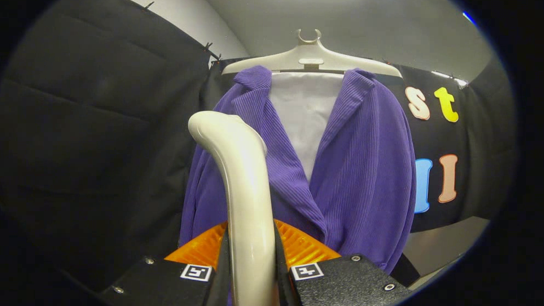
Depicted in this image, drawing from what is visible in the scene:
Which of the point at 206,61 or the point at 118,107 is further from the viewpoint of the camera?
the point at 206,61

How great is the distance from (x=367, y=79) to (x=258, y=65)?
0.639ft

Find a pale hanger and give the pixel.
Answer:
(311,57)

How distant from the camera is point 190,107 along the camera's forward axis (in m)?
0.88

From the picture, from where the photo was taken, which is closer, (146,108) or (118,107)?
(118,107)

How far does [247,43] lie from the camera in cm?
234.6

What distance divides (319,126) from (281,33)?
2.60m

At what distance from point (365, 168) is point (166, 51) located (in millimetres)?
1012

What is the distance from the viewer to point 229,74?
14.32 inches

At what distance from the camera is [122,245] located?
45.9 centimetres

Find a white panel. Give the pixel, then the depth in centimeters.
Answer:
(305, 109), 26.9 centimeters

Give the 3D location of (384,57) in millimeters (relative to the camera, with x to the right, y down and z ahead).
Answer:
(1876, -1673, 2037)

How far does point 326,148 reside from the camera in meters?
0.23

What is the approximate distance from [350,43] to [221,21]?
1857mm

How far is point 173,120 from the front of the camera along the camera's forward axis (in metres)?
0.77

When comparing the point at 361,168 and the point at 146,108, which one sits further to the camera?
the point at 146,108

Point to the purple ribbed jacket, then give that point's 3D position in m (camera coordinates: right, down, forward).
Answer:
(360,169), at (0.117, 0.025, 0.216)

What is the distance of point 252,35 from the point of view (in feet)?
7.00

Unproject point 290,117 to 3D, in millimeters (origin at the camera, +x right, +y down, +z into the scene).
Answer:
(29, -63, 271)

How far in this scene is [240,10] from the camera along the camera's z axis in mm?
1534

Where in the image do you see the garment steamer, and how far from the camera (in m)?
[245,202], 0.111 m
